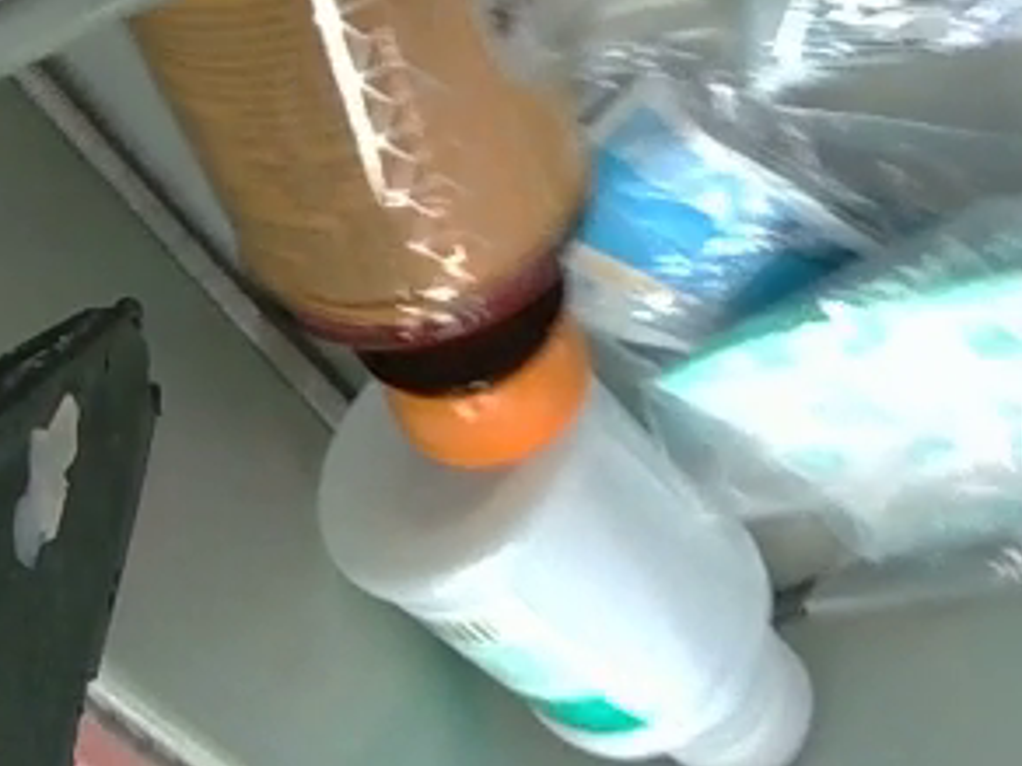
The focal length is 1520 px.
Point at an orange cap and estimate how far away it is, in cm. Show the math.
Location: (470, 428)
Opposite edges: (412, 443), (590, 371)
Span in pixels = sqrt((590 - 412)^2 + (443 - 371)^2) = 192 px
Real span ≈ 2.6 cm
Distance from the camera = focal length * real span / span in pixels = 1520 * 2.6 / 192 = 20.6 cm
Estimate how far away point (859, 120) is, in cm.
20.0
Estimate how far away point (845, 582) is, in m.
0.273
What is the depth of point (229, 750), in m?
0.182
